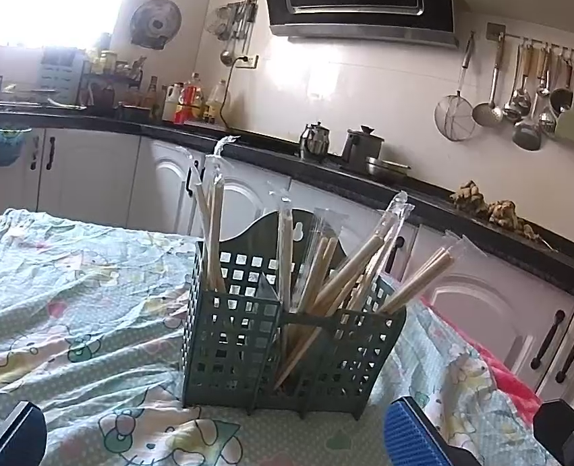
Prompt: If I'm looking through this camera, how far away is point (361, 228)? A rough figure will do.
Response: 98 centimetres.

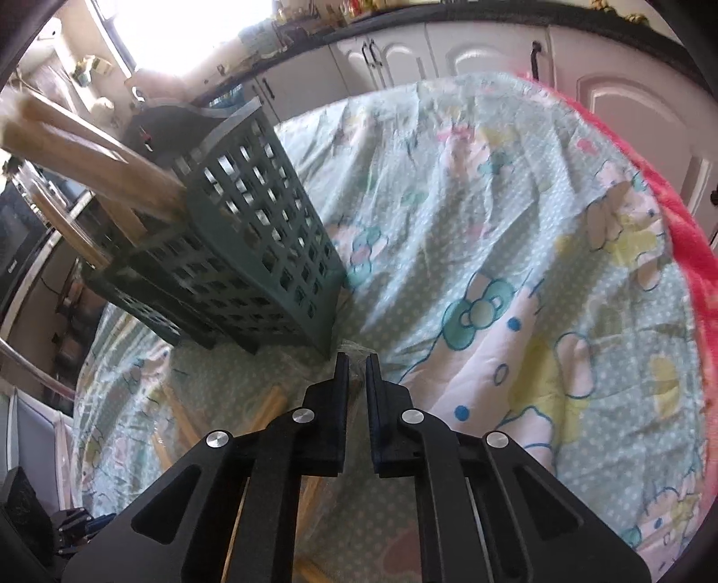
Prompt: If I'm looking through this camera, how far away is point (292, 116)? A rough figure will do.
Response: 121 centimetres.

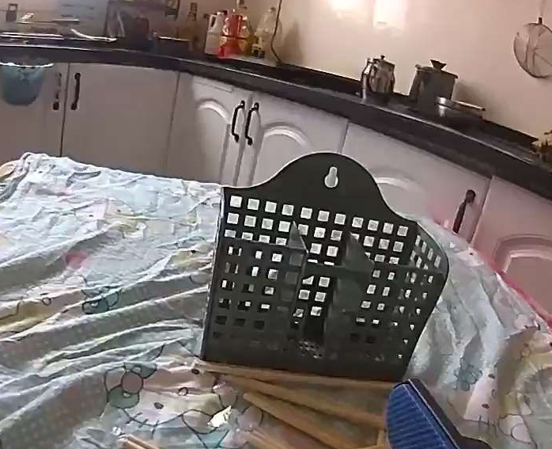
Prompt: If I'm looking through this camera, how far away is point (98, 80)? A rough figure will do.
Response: 152 centimetres.

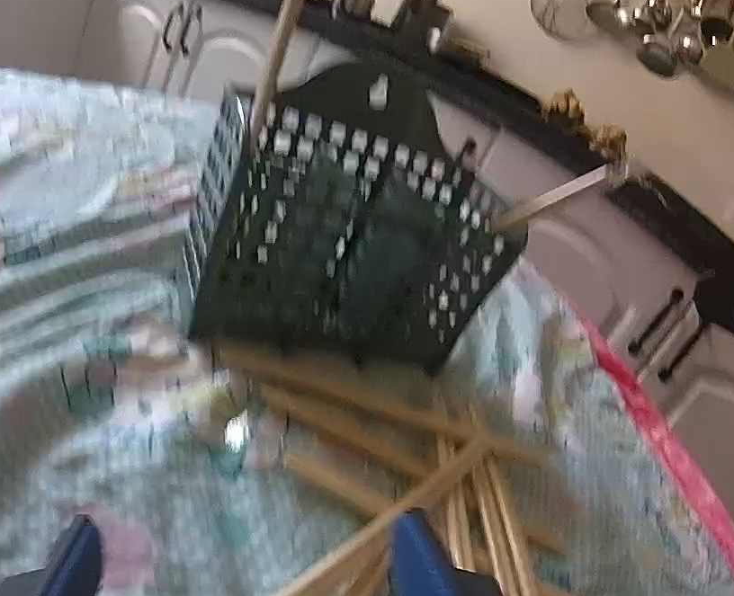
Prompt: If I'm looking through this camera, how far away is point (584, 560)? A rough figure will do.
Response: 28 centimetres.

